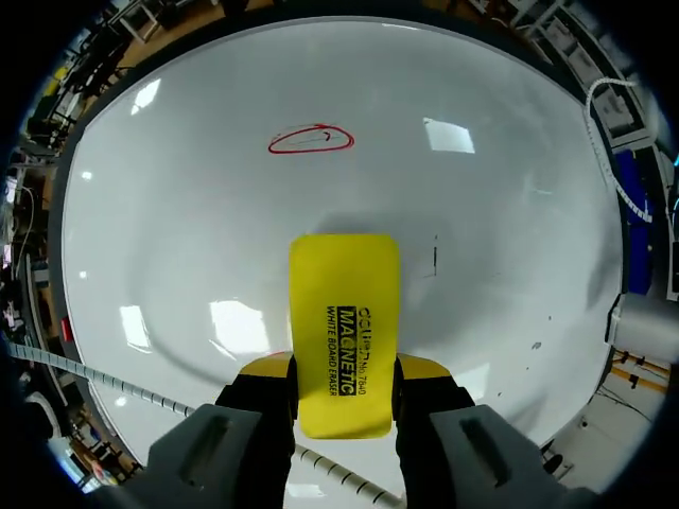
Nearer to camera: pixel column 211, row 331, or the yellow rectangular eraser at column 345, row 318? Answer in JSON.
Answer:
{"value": "yellow rectangular eraser at column 345, row 318"}
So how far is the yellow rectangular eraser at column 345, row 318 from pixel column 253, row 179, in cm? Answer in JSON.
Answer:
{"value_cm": 9.9}
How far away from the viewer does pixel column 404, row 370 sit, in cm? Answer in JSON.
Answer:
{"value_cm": 8.0}
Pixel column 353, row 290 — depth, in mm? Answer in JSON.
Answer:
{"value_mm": 91}
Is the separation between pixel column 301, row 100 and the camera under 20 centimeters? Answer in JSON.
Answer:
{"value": true}
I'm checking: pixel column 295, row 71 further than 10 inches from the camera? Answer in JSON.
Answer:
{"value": false}
